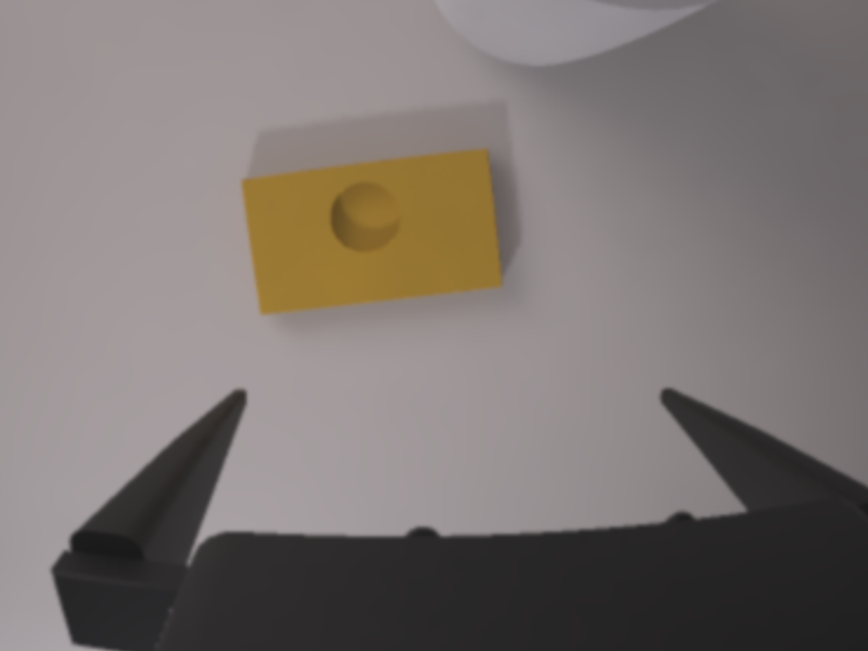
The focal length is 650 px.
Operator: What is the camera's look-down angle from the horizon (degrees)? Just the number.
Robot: 77
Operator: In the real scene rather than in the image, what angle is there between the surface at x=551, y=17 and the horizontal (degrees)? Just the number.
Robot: 89
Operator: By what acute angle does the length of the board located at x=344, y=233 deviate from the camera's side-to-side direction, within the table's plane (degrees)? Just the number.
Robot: 6
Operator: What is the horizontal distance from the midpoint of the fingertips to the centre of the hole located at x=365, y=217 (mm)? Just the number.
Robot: 50
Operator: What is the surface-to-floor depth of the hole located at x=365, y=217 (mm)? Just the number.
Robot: 4
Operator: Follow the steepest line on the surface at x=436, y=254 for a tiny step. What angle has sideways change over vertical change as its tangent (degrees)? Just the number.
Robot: 90
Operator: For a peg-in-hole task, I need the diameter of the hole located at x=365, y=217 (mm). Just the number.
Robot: 27
